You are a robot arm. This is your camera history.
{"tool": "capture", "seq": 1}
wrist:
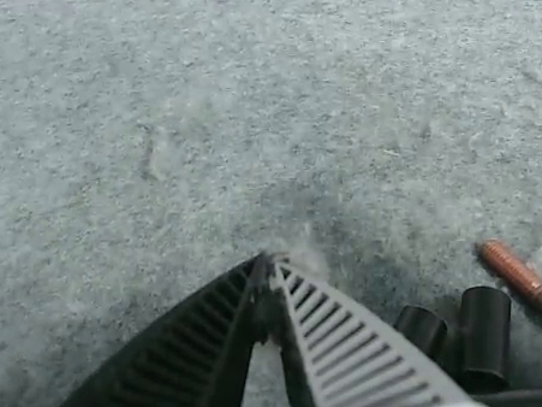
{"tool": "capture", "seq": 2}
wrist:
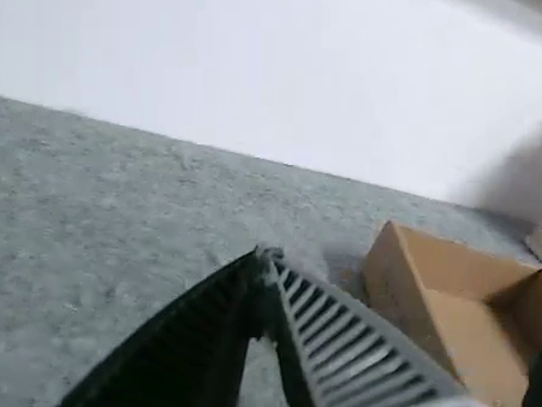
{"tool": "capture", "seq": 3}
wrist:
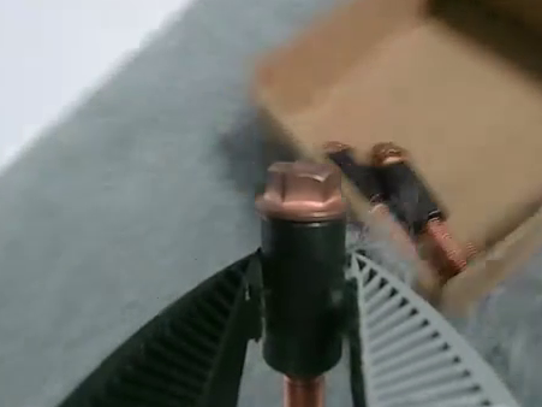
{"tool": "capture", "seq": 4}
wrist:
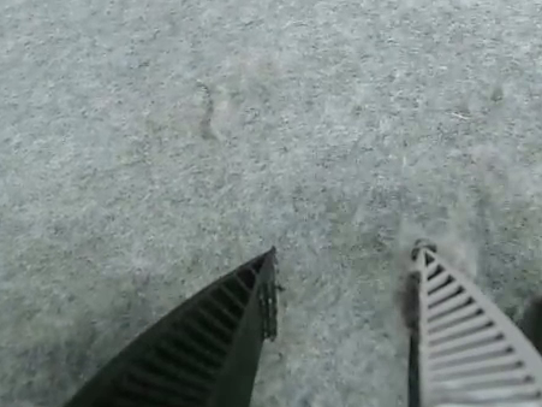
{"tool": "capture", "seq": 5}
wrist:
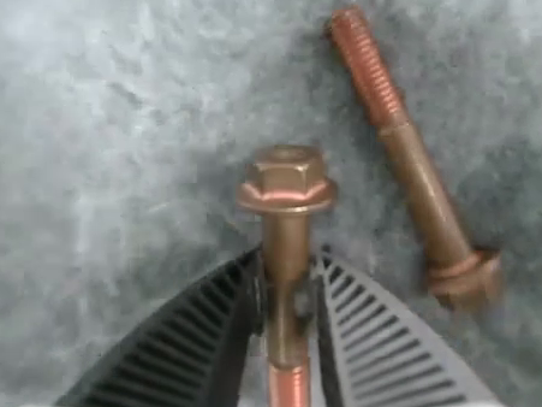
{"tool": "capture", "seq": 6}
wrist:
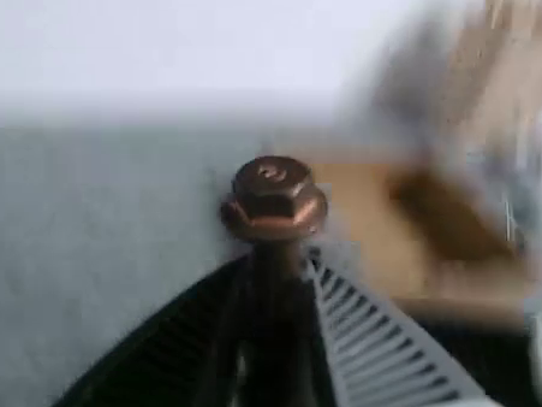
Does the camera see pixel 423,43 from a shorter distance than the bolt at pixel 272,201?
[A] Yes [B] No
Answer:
B
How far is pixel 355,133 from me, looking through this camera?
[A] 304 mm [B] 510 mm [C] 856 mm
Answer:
B
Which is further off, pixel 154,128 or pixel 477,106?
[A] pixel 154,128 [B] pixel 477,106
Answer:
B
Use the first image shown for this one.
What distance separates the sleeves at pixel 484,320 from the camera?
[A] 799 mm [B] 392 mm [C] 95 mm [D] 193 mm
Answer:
D
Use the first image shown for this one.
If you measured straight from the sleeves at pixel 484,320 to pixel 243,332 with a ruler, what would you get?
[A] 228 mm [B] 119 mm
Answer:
B
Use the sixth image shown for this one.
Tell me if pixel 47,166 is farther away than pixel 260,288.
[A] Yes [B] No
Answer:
A
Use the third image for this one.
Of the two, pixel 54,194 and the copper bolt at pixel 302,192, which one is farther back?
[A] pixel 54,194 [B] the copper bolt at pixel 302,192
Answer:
A
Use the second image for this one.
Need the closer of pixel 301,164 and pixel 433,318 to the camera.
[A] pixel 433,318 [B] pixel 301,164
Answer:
A
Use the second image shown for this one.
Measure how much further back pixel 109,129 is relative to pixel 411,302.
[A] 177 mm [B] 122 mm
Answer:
B
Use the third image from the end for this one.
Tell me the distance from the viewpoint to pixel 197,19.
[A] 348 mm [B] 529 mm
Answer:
A
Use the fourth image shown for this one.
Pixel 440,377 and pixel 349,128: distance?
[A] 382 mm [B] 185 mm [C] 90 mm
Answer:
B
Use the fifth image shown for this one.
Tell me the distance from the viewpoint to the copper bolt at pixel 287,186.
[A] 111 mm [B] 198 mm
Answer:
A
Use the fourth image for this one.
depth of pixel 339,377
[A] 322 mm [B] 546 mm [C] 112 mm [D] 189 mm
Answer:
D
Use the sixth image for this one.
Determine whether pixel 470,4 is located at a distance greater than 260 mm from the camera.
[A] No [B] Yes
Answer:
B
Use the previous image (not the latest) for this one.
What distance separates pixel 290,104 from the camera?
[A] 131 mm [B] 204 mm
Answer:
A
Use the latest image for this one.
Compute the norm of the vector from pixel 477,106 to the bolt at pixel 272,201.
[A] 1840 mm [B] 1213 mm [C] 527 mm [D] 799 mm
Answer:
C
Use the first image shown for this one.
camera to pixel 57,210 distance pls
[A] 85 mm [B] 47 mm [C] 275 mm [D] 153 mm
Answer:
C
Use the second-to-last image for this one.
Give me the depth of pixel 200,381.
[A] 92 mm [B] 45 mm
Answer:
A
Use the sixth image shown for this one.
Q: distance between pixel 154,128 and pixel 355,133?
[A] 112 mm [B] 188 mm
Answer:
B
